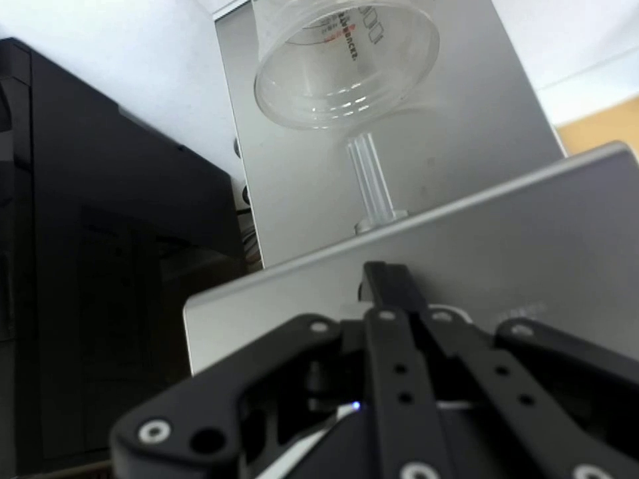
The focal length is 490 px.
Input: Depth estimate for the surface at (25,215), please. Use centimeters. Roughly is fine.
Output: 32
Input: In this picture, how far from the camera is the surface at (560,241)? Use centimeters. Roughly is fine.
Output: 16
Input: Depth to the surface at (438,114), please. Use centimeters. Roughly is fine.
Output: 29
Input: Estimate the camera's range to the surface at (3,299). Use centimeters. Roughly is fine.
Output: 29
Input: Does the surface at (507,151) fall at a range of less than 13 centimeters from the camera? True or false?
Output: False.
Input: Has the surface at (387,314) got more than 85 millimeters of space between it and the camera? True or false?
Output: True.
